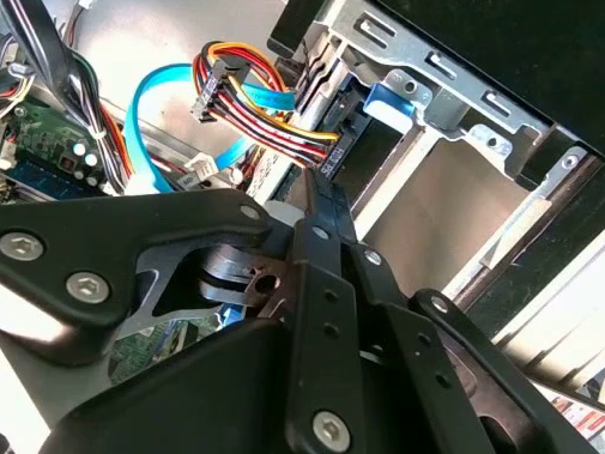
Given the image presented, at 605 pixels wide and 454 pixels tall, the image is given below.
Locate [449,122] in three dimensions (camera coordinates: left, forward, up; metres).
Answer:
(-0.051, 0.168, 0.036)

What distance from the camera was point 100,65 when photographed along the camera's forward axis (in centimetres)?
30.1

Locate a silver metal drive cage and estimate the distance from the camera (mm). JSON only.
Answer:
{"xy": [439, 79], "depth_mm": 144}

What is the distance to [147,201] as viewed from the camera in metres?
0.10

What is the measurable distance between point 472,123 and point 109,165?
0.628 ft

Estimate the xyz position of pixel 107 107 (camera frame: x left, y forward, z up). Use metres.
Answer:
(0.130, 0.310, 0.080)

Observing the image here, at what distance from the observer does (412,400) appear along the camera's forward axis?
81mm

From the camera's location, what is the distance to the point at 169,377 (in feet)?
0.22

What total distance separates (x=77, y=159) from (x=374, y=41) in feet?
0.79

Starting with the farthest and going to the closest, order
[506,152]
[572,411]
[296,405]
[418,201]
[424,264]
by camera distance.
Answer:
[572,411] → [418,201] → [424,264] → [506,152] → [296,405]

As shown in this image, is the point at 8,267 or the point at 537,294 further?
the point at 537,294

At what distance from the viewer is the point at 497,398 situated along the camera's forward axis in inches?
3.98

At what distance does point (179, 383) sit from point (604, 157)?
0.15 meters

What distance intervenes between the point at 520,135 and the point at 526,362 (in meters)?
0.33

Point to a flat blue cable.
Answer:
[133,129]

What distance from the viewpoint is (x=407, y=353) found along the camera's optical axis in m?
0.09

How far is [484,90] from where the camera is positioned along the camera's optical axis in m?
0.15

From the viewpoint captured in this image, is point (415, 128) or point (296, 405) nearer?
point (296, 405)

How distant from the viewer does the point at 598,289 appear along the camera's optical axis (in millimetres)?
386

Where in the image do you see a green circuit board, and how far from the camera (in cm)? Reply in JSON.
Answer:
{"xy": [49, 150], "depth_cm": 30.8}
